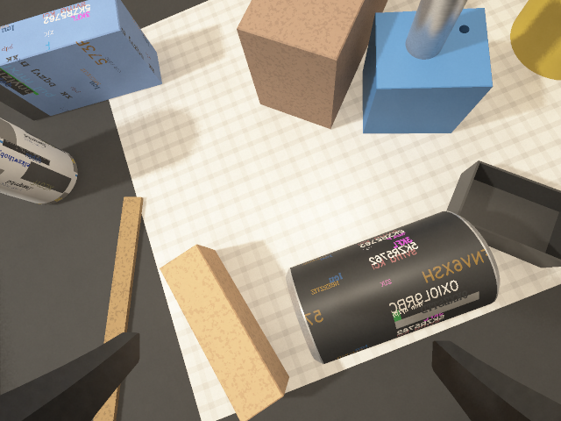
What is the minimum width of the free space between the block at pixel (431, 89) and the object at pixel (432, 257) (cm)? 8 centimeters
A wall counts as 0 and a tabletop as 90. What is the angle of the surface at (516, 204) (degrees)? 90 deg
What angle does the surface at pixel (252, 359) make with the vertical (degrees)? 90 deg
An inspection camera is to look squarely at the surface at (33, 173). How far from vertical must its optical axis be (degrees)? 90 deg
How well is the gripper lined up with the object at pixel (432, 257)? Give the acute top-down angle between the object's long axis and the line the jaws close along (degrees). 21 deg
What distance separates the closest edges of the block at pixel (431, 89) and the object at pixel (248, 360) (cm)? 16 centimeters
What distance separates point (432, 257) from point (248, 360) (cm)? 13 centimeters
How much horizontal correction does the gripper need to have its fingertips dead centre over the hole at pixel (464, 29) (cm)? 22 centimeters
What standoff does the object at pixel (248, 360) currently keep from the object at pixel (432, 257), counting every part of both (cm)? 3 centimeters
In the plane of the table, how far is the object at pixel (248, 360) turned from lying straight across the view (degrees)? 57 deg
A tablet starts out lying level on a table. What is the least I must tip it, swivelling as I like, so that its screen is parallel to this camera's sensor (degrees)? 14 deg
